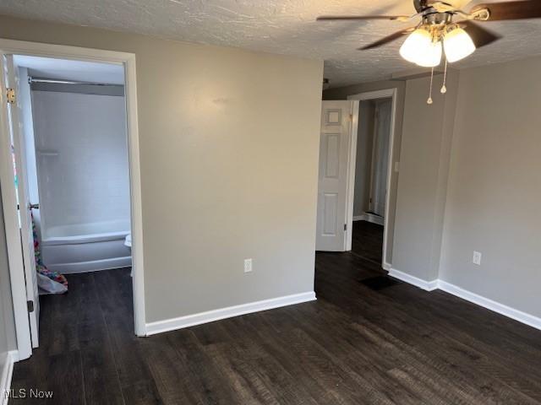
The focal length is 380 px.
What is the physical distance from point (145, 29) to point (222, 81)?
0.65 m

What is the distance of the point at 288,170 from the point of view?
3203 millimetres

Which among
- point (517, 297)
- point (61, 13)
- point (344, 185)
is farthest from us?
point (344, 185)

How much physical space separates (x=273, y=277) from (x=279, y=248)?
264 millimetres

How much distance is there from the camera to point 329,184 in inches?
193

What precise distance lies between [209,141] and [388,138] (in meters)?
4.34

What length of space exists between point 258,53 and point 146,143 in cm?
111

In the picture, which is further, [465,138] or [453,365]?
[465,138]

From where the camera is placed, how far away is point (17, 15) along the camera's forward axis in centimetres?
214

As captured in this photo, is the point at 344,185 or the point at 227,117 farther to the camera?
the point at 344,185

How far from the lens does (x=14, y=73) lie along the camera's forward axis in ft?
8.39

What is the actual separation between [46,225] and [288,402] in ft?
11.9

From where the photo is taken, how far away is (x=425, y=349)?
272 cm

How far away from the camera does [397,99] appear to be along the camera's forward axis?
4.05 metres

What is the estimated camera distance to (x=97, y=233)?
184 inches

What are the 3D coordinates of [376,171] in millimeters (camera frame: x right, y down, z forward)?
(1894, -551, 6699)

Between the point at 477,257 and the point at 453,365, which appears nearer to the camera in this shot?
the point at 453,365

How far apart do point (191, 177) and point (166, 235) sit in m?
0.48

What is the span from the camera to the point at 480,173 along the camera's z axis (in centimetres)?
339

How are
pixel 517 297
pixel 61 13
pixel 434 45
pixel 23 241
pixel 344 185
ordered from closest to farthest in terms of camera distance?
1. pixel 434 45
2. pixel 61 13
3. pixel 23 241
4. pixel 517 297
5. pixel 344 185

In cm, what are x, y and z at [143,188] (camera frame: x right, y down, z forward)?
(-91, -10, 267)

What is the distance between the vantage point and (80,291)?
3615 millimetres

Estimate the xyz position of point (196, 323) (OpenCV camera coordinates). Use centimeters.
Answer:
(-60, 98, 302)
